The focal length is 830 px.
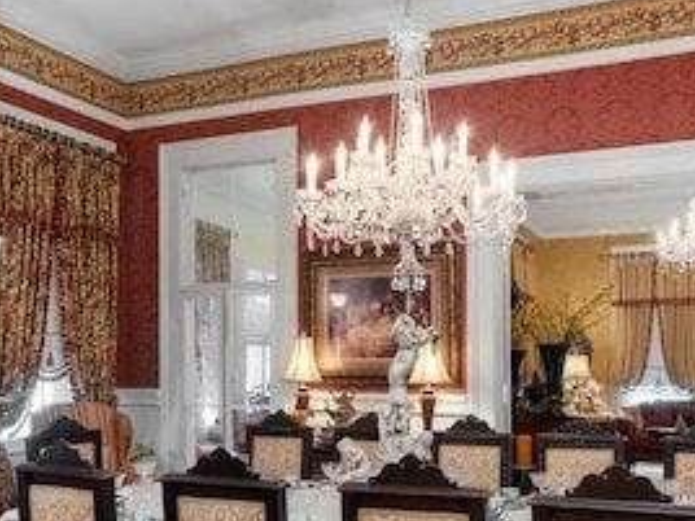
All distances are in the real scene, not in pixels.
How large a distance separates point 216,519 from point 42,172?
167 inches

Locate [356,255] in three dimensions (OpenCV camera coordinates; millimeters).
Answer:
(81, -24, 5953)

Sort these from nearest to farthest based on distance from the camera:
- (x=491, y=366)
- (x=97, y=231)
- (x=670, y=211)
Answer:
(x=491, y=366), (x=97, y=231), (x=670, y=211)

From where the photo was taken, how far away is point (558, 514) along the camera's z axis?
6.40 feet

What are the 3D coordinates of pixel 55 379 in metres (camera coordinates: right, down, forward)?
(-2.08, 0.88, 6.15)

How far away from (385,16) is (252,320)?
101 inches

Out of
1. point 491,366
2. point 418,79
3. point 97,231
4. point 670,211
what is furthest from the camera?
point 670,211

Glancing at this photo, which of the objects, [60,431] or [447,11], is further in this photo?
[447,11]

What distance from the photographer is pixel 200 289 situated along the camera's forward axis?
6.69 meters

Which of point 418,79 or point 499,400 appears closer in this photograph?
point 418,79

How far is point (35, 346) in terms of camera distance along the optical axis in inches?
231

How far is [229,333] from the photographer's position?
266 inches

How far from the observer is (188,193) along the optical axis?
22.2 feet

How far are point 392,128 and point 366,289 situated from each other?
1.13 metres

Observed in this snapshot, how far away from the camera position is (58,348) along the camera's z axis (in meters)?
6.26

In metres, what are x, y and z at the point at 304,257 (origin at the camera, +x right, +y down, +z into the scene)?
(-0.29, 0.00, 6.14)

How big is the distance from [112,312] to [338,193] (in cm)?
352

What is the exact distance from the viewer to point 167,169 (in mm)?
6727

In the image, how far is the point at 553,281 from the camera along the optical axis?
443 inches

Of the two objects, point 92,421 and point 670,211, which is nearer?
point 92,421

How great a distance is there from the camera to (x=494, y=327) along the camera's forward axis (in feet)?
17.8

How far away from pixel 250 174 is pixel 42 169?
6.21ft

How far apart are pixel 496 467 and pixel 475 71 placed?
9.43 feet
